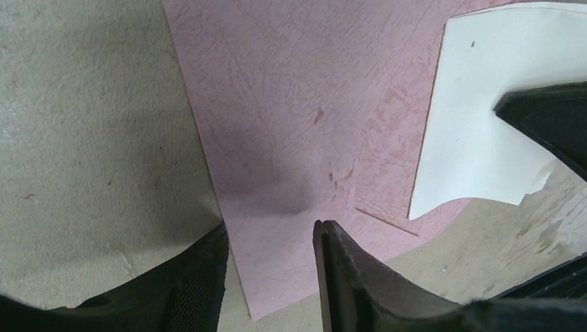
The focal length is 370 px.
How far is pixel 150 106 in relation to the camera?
10.7 centimetres

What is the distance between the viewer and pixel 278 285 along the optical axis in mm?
189

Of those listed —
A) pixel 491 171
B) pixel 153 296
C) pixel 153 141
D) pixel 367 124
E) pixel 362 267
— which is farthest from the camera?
pixel 491 171

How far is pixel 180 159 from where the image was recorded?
4.79 inches

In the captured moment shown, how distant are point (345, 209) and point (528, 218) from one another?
0.18 m

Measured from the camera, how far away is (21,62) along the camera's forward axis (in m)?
0.09

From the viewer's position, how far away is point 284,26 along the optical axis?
10.9cm

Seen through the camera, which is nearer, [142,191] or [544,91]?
[142,191]

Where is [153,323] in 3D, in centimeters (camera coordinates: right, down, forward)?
(-2.4, 2.7, 6.3)

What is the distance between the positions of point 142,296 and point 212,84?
6.4 cm

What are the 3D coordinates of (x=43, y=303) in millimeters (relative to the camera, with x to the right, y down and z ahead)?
(-92, 51, 134)

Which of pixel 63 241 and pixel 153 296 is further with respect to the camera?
pixel 63 241

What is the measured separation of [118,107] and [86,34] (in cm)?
2.1

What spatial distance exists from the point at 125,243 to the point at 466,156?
165 millimetres

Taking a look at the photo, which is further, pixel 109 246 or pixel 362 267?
pixel 109 246

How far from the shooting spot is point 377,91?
0.14 m

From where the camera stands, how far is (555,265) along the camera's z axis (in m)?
0.38

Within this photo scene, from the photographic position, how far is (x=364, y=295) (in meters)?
0.07

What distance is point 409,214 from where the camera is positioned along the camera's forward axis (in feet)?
0.66

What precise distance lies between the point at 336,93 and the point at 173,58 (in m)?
0.06

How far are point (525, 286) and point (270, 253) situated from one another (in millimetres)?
344

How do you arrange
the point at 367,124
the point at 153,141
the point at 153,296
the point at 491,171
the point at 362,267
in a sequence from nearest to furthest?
the point at 153,296 < the point at 362,267 < the point at 153,141 < the point at 367,124 < the point at 491,171

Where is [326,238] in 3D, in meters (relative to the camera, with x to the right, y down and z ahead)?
(0.011, 0.024, 0.121)
